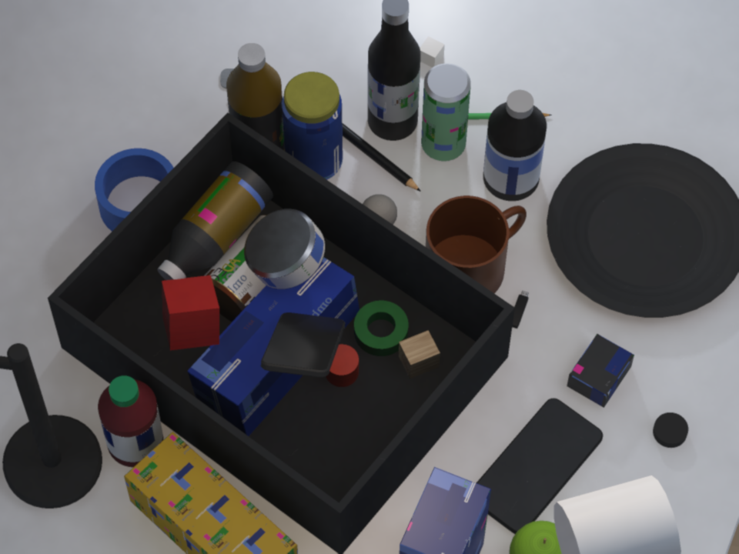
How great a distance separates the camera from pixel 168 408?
2.28 meters

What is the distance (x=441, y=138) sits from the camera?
244.1 cm

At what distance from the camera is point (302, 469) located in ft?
7.54

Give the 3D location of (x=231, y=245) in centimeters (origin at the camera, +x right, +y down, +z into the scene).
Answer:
(-15.3, -3.5, 235.1)

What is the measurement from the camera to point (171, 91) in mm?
2536

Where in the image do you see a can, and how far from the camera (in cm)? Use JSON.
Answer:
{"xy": [284, 248], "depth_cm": 228.9}

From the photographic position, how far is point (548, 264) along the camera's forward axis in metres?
2.42

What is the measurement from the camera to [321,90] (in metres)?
2.37

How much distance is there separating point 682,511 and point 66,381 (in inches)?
27.19

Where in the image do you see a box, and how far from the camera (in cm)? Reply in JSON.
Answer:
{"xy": [248, 339], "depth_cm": 229.0}

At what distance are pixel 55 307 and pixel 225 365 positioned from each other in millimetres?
193

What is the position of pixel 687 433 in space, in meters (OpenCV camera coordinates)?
(0.346, 0.171, 2.312)

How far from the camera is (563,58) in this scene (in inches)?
100.82

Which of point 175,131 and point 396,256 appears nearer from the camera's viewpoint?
point 396,256

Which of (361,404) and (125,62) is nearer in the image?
(361,404)

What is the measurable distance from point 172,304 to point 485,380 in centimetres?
35.9

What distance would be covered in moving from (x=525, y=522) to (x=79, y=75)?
773mm

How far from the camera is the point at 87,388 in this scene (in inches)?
92.47

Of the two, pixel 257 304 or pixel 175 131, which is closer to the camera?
pixel 257 304
